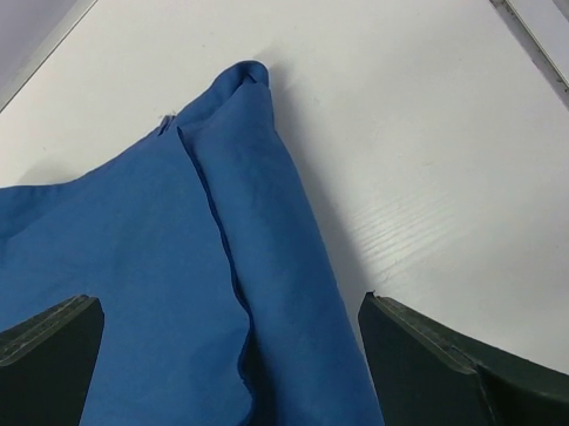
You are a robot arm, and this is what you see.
How much left-right adjustment before the fingers are lined up with the cloth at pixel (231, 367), in centimeters? Answer in JSON. Use signs: + is left.
Answer:
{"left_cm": -0.3}
Let me know the depth of the cloth. [centimeters] Answer in JSON.
Answer:
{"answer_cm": 33.2}
